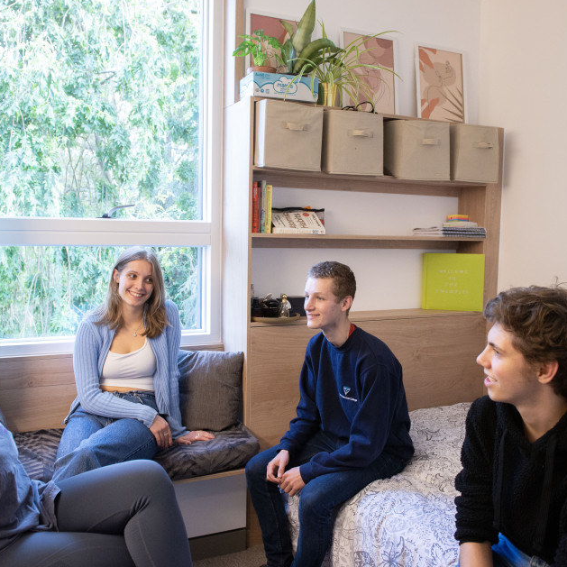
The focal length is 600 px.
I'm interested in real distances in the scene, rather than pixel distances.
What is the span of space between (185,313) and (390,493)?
1323 mm

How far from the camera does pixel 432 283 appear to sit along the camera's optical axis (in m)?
3.27

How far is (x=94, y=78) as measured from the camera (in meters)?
2.59

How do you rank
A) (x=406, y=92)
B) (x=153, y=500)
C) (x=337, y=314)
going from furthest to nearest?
1. (x=406, y=92)
2. (x=337, y=314)
3. (x=153, y=500)

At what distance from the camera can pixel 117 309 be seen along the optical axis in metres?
2.39

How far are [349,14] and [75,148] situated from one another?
4.96 feet

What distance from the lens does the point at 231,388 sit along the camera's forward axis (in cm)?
259

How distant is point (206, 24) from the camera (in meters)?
2.81

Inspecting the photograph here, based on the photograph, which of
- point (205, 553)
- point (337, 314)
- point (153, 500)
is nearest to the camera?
point (153, 500)

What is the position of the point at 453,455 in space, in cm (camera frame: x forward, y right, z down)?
(230, 65, 66)

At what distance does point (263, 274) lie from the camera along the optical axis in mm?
2904

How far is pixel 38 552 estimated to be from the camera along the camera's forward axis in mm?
1451

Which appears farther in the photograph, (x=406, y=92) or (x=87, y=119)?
(x=406, y=92)

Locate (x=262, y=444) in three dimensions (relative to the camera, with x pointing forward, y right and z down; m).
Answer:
(2.66, -0.09, 0.71)

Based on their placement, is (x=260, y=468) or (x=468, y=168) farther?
(x=468, y=168)

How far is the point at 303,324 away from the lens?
2708 mm

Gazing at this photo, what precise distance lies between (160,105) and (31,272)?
94cm

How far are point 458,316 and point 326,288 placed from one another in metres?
1.24

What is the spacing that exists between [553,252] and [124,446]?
2211 millimetres

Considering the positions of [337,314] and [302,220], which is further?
[302,220]

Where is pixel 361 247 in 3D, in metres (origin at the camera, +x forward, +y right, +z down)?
(3.13, 0.41, -0.19)

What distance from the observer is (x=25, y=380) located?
244 centimetres

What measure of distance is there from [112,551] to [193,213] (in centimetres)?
166
